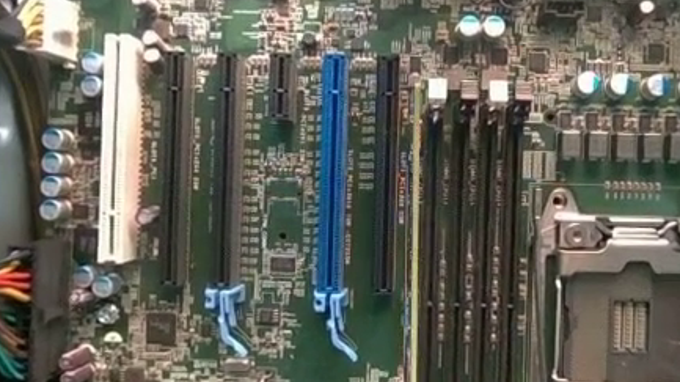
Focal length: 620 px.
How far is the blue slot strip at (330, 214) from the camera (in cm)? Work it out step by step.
Real size ≈ 11.0 cm
Edge pixels: (326, 54), (335, 348)
Size in the image = sqrt((335 - 326)^2 + (348 - 54)^2) = 294 px
Distance = focal length * real size / size in the image = 620 * 11.0 / 294 = 23.2 cm
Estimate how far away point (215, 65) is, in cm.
24.6
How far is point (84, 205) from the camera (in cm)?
24.7
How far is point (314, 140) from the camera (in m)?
0.246
